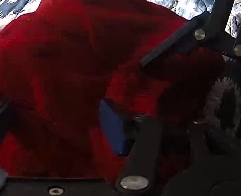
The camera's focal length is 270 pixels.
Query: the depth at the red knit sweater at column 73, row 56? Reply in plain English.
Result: Somewhere near 15.5 cm.
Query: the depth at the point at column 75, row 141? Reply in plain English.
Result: It's about 13.5 cm away.
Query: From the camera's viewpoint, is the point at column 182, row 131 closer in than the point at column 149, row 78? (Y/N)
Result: Y.
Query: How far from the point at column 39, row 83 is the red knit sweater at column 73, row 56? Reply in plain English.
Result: About 2.8 cm.
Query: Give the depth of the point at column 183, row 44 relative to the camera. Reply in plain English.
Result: I'd say 15.7 cm.
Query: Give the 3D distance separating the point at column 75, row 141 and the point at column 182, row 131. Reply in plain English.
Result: Looks like 5.8 cm.
